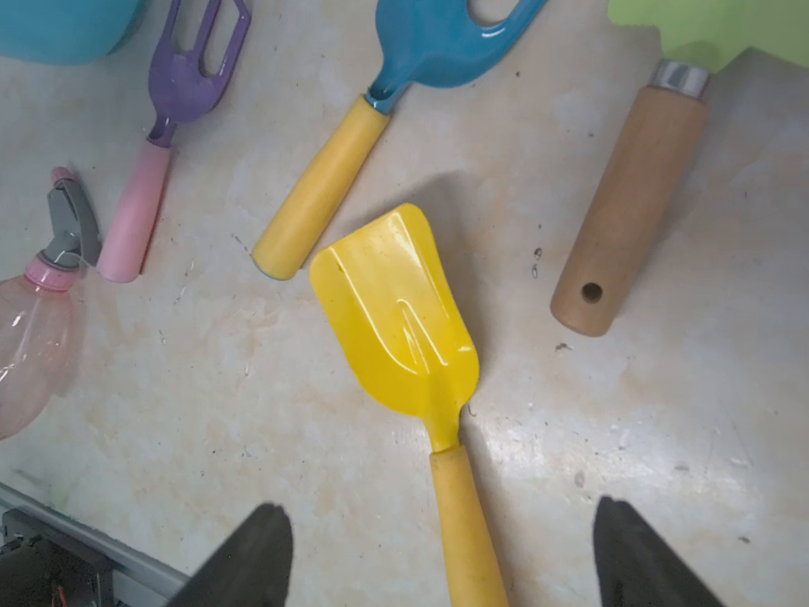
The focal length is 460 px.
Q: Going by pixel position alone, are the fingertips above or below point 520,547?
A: Above.
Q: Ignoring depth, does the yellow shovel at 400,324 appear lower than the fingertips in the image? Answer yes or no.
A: No.
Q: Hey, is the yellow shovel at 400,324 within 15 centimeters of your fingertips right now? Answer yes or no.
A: Yes.
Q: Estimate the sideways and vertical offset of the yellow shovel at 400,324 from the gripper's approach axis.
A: Left 2.1 centimeters / down 3.4 centimeters.
